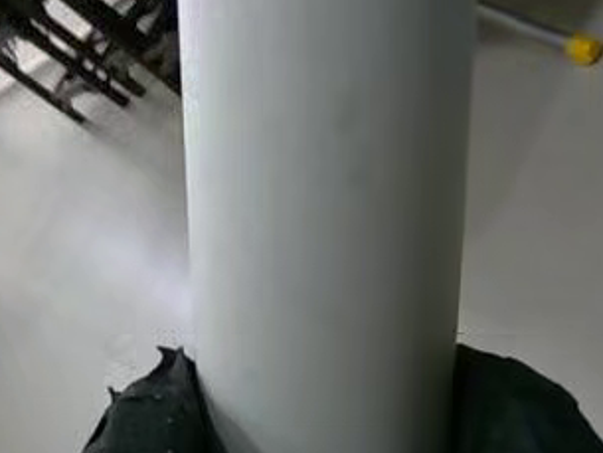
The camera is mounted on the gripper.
Roughly how far is pixel (487, 364) from the white round leg located at (323, 167) in the actual scene? No need to be exact. -> Close to 3 cm.
Can you measure pixel (404, 86) to pixel (151, 448)? No need to be exact. -> I'd say 4 cm.
What is the distance between the camera and the white round leg located at (323, 167)? No need to be exact. -> Close to 8 cm.
Please determine how far apart pixel (412, 238) and pixel (313, 38) are. No need to be exact. -> ~2 cm
Need depth of pixel (313, 38) from the camera. No need to be exact. -> The camera is 7 cm from pixel (313, 38).
How far does pixel (151, 448) lie from the point of view of this shot? No need to be exact. -> It's roughly 7 cm from the lens.
How far back from the lens is pixel (404, 86)? No need to be exact. -> Roughly 7 cm from the viewpoint.
Estimate the camera's range to pixel (214, 184). No need to be exact. -> The depth is 8 cm.
